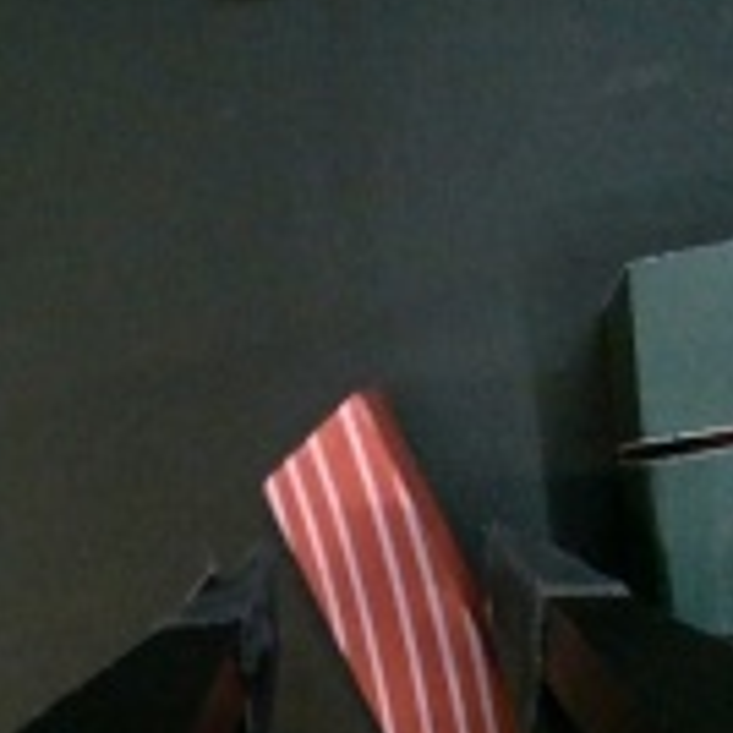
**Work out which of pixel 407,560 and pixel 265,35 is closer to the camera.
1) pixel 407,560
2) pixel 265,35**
1)

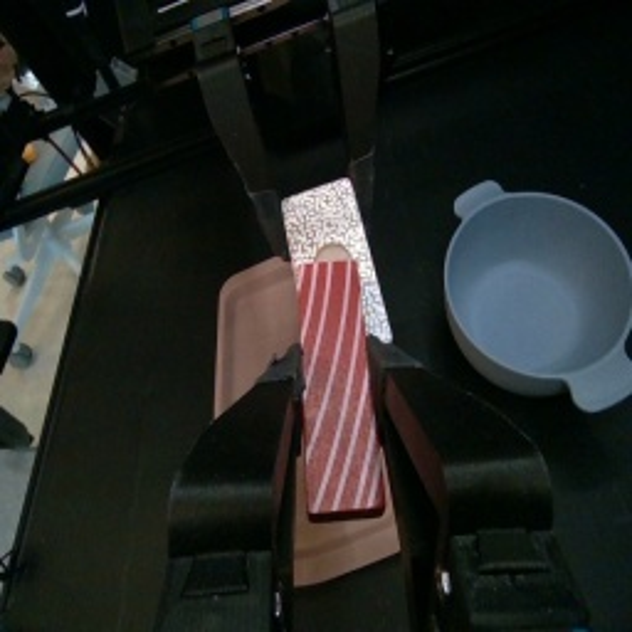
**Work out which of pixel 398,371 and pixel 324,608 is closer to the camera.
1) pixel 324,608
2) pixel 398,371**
2)

